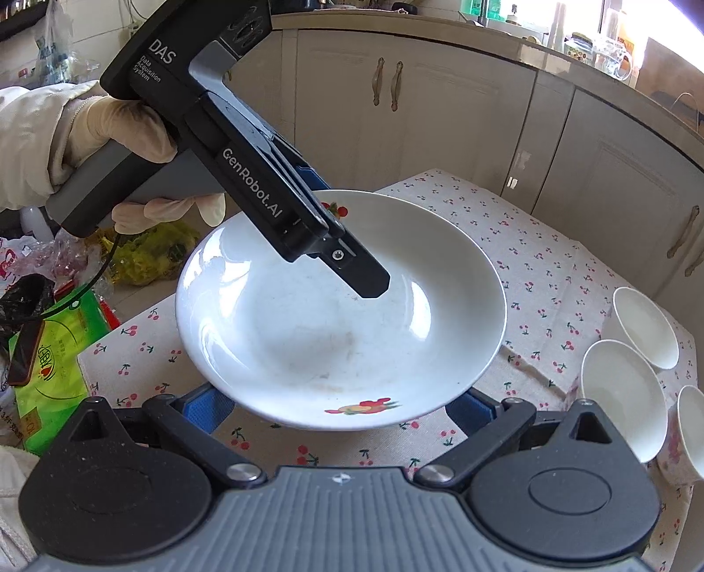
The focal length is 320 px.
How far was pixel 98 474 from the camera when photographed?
4.5cm

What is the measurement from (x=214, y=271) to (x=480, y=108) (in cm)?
71.1

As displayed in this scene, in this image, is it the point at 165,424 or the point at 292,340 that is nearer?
the point at 165,424

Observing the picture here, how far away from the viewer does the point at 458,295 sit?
16.8 centimetres

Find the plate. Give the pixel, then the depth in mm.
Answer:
(338, 316), 171 mm

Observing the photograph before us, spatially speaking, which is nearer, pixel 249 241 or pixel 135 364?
pixel 249 241

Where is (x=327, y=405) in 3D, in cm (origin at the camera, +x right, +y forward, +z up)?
(-0.5, 12.4, -4.1)

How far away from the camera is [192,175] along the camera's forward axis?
15.3 cm

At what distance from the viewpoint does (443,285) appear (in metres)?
0.179

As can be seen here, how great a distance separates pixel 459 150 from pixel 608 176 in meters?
0.364

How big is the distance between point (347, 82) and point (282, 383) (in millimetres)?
930

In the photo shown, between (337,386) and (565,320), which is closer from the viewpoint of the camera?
(337,386)

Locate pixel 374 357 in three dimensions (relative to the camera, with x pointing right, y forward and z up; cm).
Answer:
(1.6, 15.6, -2.6)

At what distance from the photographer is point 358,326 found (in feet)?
0.550

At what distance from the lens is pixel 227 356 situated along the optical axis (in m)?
0.137

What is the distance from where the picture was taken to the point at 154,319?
26.7 cm

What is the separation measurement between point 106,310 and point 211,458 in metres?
0.783

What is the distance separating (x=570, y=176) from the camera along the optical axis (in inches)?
20.88

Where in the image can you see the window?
(673, 28)
